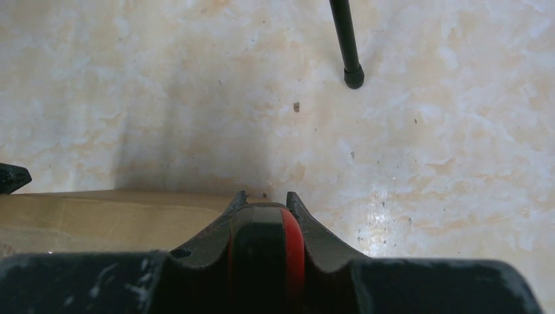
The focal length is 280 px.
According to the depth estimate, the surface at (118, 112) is 312 mm from the camera.
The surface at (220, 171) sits 296 mm from the camera.
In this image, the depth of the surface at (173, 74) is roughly 308 mm.
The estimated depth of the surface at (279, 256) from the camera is 74 mm.
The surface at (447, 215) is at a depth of 270 mm.
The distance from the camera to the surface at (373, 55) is 286 mm.
